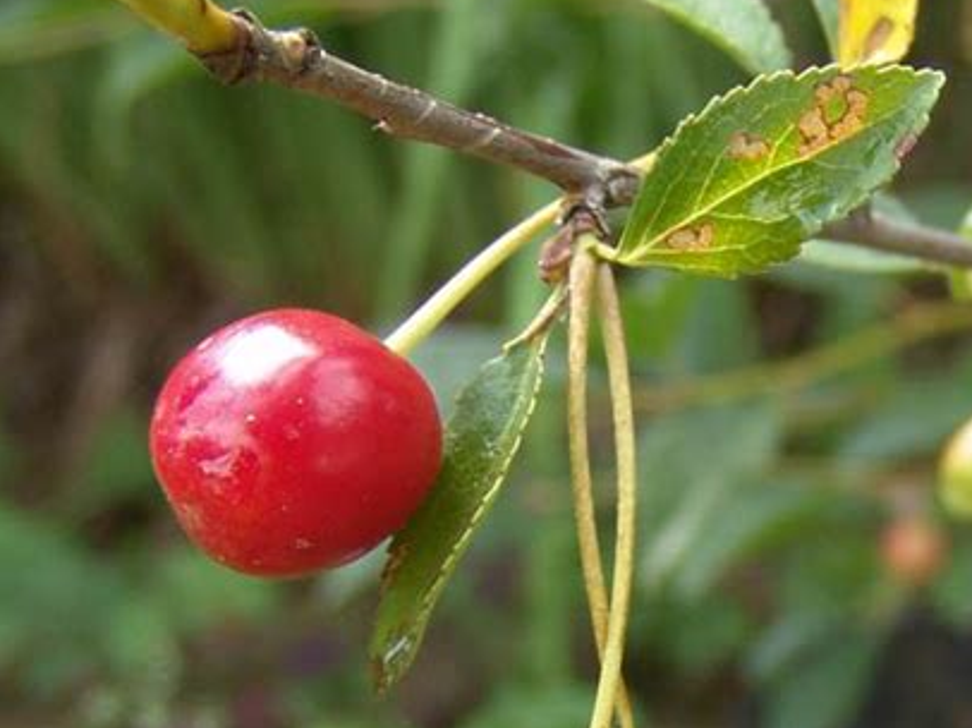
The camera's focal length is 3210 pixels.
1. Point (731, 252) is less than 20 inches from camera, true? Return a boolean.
True
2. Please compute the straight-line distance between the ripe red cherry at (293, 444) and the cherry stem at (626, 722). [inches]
approx 1.2 inches
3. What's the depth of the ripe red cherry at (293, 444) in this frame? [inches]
That's 8.5 inches.
